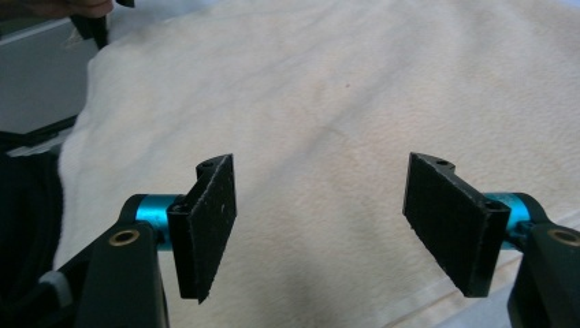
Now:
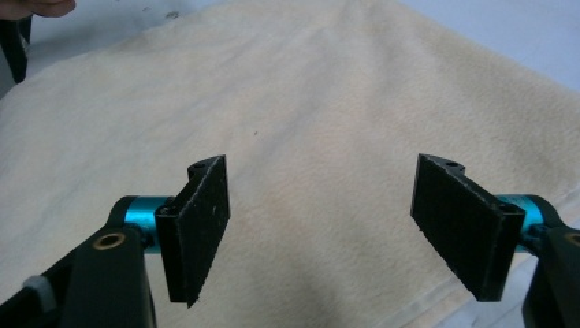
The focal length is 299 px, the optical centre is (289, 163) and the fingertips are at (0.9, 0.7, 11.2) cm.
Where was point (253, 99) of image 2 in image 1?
[341, 57]
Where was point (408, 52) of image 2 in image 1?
[499, 16]
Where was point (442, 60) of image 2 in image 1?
[537, 23]
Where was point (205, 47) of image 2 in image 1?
[285, 13]
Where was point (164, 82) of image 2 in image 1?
[249, 42]
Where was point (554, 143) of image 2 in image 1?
out of view
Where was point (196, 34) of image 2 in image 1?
[274, 3]
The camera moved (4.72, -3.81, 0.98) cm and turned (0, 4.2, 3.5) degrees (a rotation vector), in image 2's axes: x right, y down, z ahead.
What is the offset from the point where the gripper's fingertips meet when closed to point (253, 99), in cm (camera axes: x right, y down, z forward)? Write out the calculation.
In image 1: (341, 57)
Lens distortion: small
Without the rotation = (341, 57) rotated by (0, -4.2, -3.5) degrees = (312, 56)
Disparity in x = 312 − 253 = 59 px
Pixels from centre = 312 − 289 = 23 px
Depth = (focal length × move right − pixels from centre × move ahead) / disparity = (299 × 4.72 − 23 × 0.98) / 59 = (1411.28 − 22.54) / 59 = 1388.74 / 59 = 23.5 cm
Right of the camera = (x − centre x) × depth / focal length = (253 − 289) × 23.5 / 299 = -2.8 cm
Down from the camera = (y − centre y) × depth / focal length = (99 − 163) × 23.5 / 299 = -5.0 cm
From the fingertips = (right, down, depth) − fingertips = (-2.8, -5.0, 23.5) − (0.9, 0.7, 11.2) = (-3.7, -5.7, 12.3) cm
Is that point where the fingertips would close? no
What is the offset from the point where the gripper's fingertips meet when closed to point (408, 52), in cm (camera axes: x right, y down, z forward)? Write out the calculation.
In image 1: (499, 16)
Lens distortion: small
Without the rotation = (499, 16) rotated by (0, -4.2, -3.5) degrees = (459, 11)
Disparity in x = 459 − 408 = 51 px
Pixels from centre = 459 − 289 = 170 px
Depth = (focal length × move right − pixels from centre × move ahead) / disparity = (299 × 4.72 − 170 × 0.98) / 51 = (1411.28 − 166.6) / 51 = 1244.68 / 51 = 24.4 cm
Right of the camera = (x − centre x) × depth / focal length = (408 − 289) × 24.4 / 299 = 9.7 cm
Down from the camera = (y − centre y) × depth / focal length = (52 − 163) × 24.4 / 299 = -9.1 cm
From the fingertips = (right, down, depth) − fingertips = (9.7, -9.1, 24.4) − (0.9, 0.7, 11.2) = (8.8, -9.8, 13.2) cm
Is that point where the fingertips would close? no
